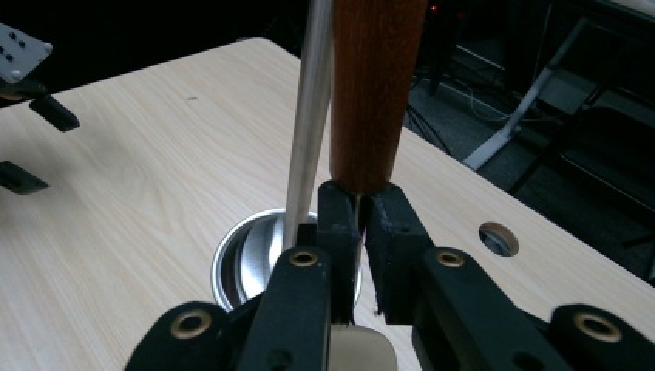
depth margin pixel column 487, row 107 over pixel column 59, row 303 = 81.0 inches
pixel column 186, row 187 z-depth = 18.6 inches
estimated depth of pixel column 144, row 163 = 19.7 inches
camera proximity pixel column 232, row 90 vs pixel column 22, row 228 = Pixel column 22, row 228
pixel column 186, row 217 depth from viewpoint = 17.1 inches
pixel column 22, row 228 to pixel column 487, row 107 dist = 100.9 inches
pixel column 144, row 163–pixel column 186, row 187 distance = 3.4 inches
